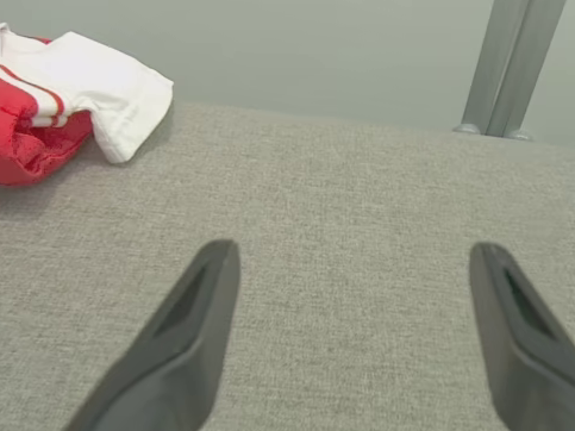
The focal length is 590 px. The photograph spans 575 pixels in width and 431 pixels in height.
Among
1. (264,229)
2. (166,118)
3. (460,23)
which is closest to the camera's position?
(264,229)

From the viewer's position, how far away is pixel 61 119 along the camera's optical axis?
289 millimetres

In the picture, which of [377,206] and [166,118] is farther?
[166,118]

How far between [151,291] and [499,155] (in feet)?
0.80

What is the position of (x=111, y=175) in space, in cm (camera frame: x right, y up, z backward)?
(-8.9, 2.1, -30.5)

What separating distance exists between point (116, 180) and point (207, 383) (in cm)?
23.3

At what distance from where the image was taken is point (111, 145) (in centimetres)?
30.2

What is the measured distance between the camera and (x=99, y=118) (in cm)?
29.8

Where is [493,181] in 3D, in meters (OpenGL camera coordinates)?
(0.121, 0.020, -0.332)

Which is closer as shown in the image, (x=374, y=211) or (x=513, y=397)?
(x=513, y=397)

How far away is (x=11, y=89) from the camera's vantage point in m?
0.28

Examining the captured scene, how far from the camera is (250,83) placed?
695 mm

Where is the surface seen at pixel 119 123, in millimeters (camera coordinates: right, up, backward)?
(-87, 49, -312)

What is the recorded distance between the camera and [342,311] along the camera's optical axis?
0.23m

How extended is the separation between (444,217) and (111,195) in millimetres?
166

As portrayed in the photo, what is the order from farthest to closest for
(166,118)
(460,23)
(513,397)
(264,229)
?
(460,23) → (166,118) → (264,229) → (513,397)

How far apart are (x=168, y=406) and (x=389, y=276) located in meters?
0.19

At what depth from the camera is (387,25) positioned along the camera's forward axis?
2.095 ft

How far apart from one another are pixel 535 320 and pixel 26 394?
0.567ft

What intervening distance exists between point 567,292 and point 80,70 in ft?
0.93

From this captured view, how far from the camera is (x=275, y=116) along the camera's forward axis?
1.308ft

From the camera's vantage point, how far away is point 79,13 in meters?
0.67

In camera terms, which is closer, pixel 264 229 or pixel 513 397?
pixel 513 397
